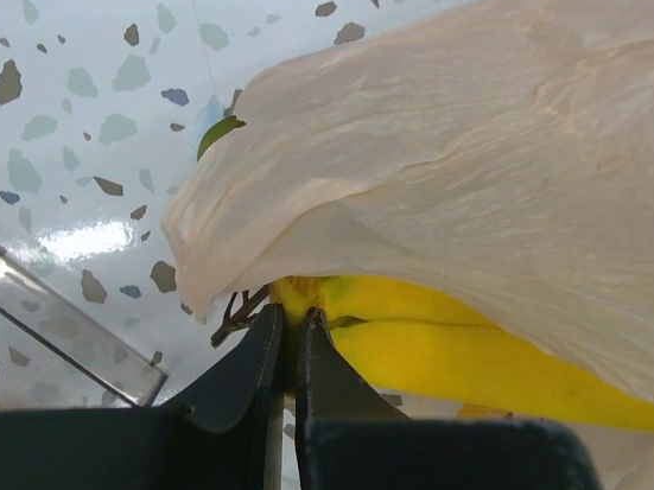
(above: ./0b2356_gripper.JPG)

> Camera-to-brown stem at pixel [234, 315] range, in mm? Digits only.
272
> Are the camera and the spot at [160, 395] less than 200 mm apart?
nope
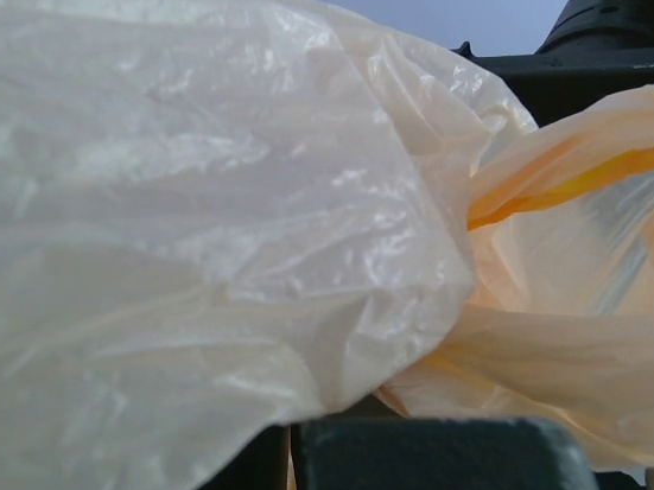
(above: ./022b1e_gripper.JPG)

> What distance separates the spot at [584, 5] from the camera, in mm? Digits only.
190
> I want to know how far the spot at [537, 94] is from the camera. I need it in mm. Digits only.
139
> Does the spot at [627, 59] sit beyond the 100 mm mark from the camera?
yep
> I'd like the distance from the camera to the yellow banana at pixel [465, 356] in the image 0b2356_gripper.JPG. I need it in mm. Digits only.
199
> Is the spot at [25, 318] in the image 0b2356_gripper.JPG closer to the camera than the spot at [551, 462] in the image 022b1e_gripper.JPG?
nope
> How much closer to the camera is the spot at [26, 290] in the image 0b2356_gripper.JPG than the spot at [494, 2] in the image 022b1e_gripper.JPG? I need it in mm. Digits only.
253
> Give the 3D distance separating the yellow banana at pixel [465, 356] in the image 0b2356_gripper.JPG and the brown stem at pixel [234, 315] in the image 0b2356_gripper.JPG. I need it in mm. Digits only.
136
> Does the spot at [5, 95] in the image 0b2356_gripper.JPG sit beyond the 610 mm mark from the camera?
nope
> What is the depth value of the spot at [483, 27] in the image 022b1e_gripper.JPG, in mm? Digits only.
519
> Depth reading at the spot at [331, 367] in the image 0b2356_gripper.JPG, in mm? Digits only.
95
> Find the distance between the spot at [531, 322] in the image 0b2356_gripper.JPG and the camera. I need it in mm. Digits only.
194
